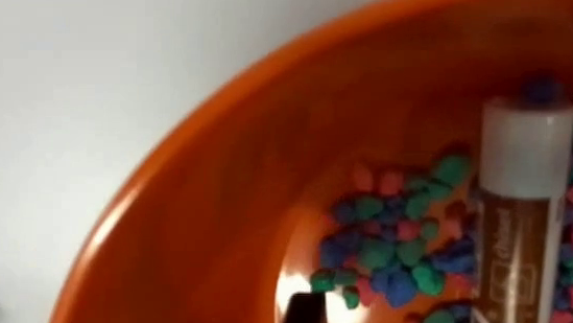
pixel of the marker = (514, 294)
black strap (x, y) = No black strap in this image.
